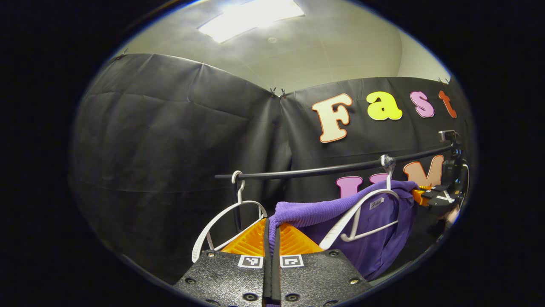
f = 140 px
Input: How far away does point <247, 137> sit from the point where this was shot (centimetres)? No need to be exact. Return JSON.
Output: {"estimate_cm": 66}
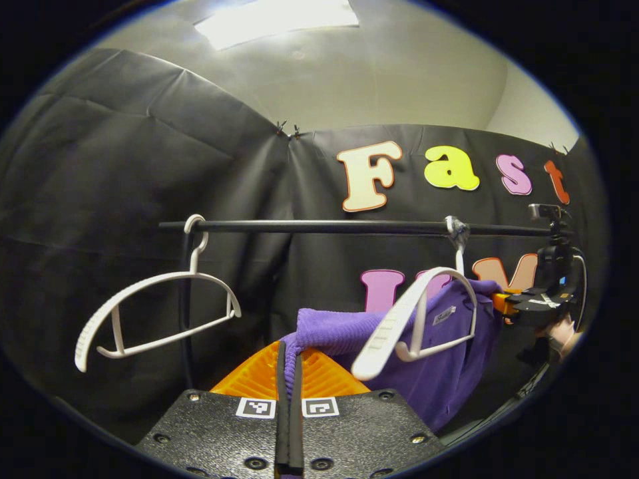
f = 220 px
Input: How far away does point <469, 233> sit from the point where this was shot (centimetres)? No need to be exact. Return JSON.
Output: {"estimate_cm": 24}
